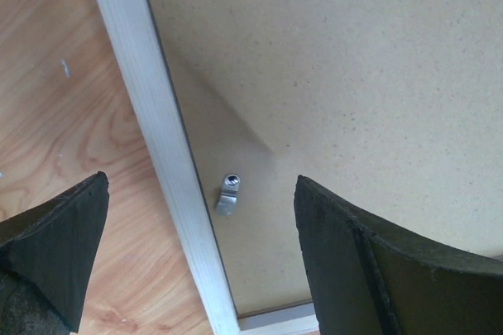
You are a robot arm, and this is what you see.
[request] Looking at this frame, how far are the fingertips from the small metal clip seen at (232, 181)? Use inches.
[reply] 1.4
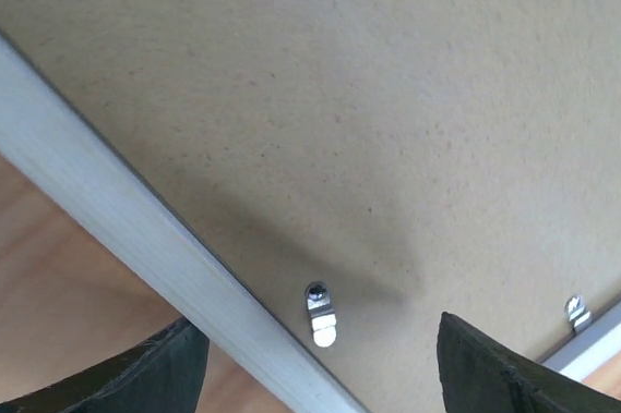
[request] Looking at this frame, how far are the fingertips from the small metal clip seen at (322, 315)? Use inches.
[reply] 0.5
